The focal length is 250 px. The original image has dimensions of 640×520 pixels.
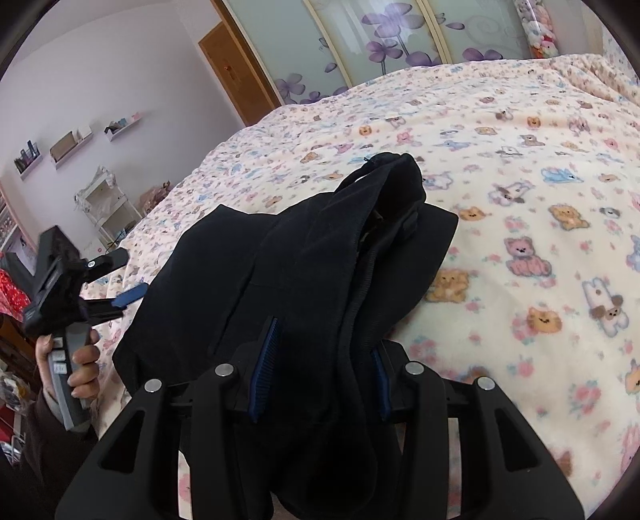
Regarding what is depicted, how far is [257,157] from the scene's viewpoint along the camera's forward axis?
604mm

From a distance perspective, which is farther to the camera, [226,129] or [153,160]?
[226,129]

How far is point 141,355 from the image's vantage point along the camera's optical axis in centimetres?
16.9

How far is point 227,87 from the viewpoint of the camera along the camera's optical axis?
2.54 m

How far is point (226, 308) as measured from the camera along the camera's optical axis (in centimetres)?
18.3

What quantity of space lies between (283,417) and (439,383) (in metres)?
0.07

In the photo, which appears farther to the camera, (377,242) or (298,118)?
(298,118)

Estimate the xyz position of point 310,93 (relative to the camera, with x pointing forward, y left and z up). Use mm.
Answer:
(1865, 85, 1509)

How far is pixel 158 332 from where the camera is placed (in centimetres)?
18.8

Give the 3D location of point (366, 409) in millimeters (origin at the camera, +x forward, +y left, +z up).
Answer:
(82, -18, -58)

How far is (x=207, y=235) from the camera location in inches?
10.14

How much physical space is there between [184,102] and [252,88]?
85.2cm

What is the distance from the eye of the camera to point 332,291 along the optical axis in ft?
0.35

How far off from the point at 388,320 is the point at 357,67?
214.5 cm

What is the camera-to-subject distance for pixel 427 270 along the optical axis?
0.13 meters

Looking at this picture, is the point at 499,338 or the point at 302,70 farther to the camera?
the point at 302,70

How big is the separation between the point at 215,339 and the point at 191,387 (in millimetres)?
109

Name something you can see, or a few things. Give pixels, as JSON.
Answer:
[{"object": "pants", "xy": [320, 248]}]
